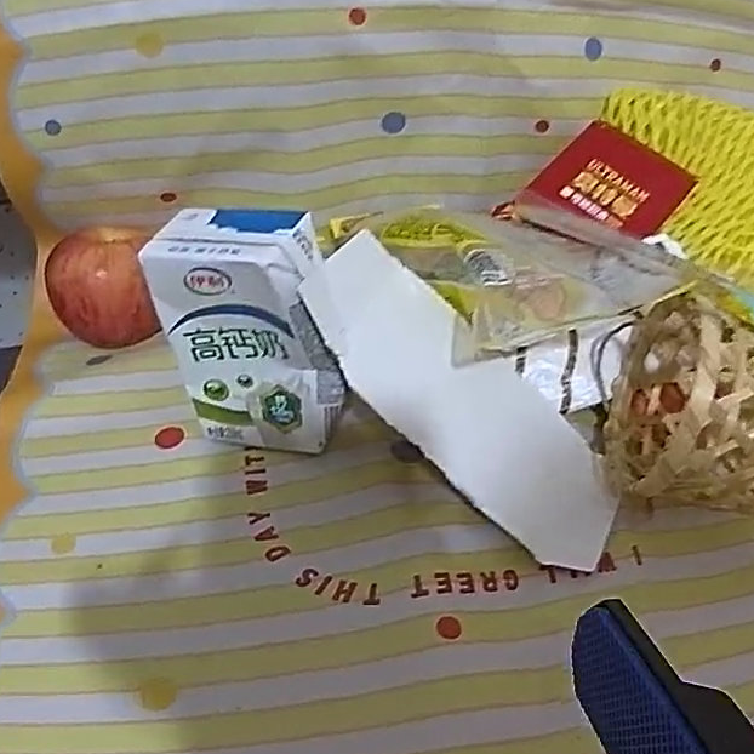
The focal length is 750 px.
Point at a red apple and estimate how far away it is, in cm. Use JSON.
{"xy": [96, 283], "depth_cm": 40.7}
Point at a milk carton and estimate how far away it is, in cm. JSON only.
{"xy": [247, 342], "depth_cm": 31.9}
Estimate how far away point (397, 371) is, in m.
0.298
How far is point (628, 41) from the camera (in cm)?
38.8
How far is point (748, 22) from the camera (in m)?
0.376
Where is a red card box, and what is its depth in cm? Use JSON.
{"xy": [611, 184], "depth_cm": 38.0}
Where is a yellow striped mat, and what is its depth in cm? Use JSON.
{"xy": [270, 730], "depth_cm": 25.2}
